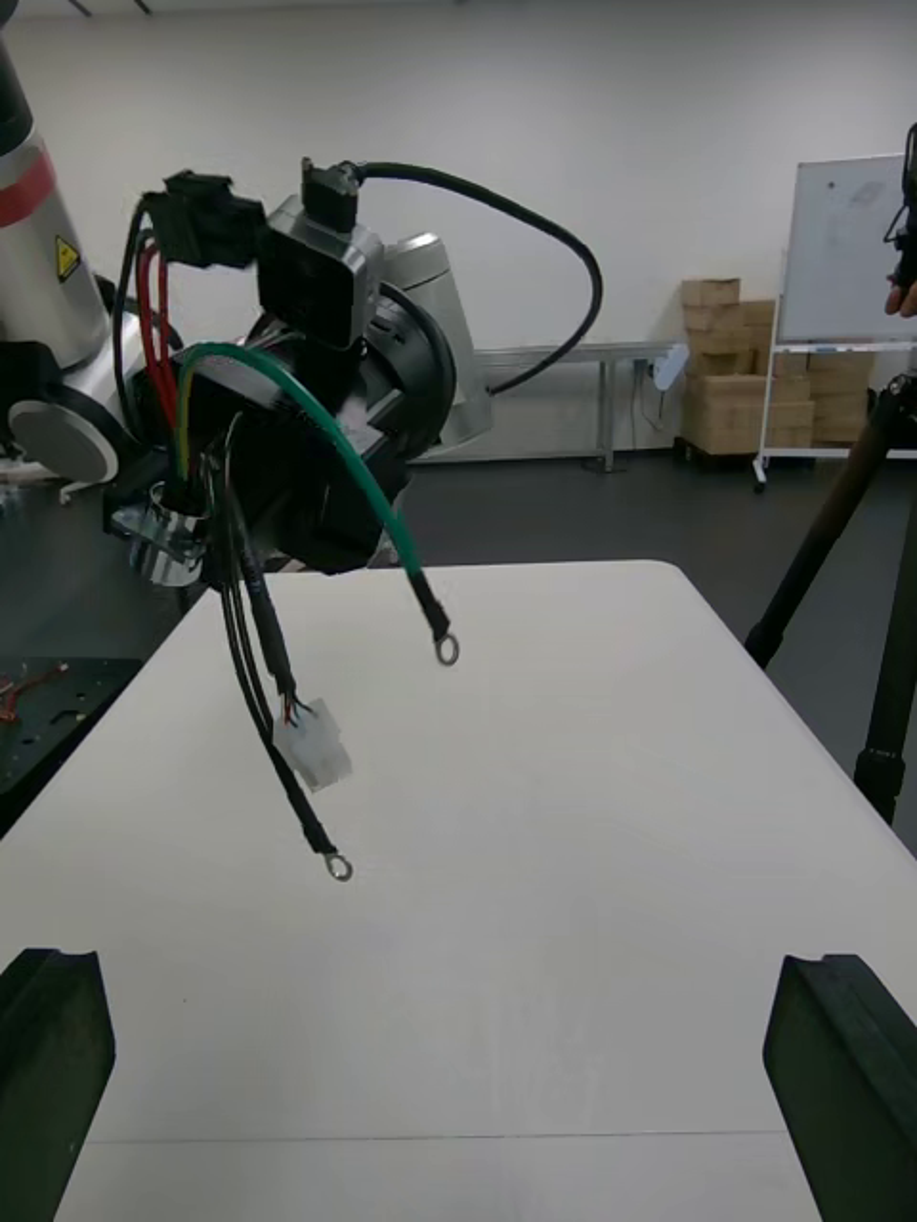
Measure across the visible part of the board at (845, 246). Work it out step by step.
Real span ≈ 92.0 cm
Edges: (844, 162), (848, 339)
Apparent span = √((848 - 844)² + (339 - 162)²) = 177 px
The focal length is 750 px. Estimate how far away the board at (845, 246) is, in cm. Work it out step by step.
Depth = focal length · real span / apparent span = 750 · 92.0 / 177 = 389.8 cm
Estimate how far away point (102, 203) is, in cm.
494.4
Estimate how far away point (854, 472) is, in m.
1.042
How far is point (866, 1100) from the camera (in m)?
0.077
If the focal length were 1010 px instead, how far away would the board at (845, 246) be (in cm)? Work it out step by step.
Depth = focal length · real span / apparent span = 1010 · 92.0 / 177 = 525.0 cm
